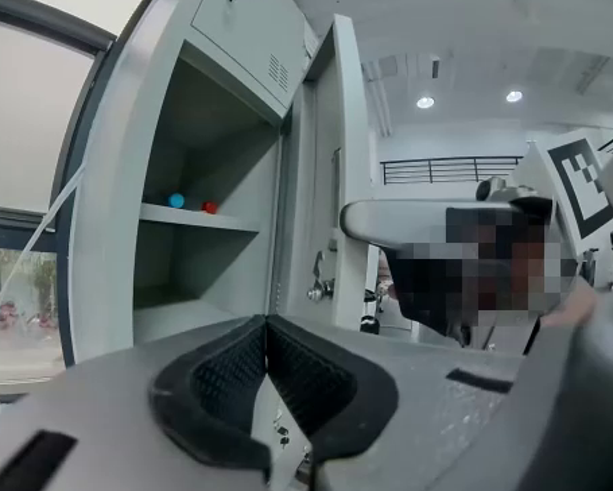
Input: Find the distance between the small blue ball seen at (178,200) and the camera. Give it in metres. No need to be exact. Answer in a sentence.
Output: The depth of the small blue ball seen at (178,200) is 0.35 m.
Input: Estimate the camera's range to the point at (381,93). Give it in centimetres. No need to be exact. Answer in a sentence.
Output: Seen from the camera, the point at (381,93) lies at a depth of 451 cm.
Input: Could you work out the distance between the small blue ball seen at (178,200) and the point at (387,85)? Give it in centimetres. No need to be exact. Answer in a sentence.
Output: distance from the small blue ball seen at (178,200) to the point at (387,85) is roughly 640 cm
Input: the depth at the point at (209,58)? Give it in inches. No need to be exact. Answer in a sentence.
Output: In camera coordinates, the point at (209,58) has a depth of 7 in.
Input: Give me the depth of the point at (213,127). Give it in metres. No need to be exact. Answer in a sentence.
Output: The point at (213,127) lies at roughly 0.40 m from the camera.
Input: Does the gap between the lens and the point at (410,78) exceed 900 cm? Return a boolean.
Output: False
